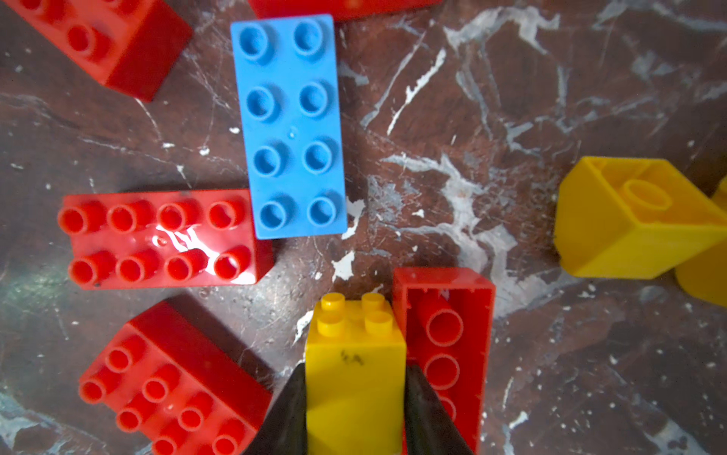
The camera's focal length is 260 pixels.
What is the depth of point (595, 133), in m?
0.102
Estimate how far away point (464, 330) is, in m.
0.097
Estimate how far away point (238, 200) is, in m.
0.087
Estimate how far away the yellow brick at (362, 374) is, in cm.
8.1
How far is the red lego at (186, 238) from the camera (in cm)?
9.0
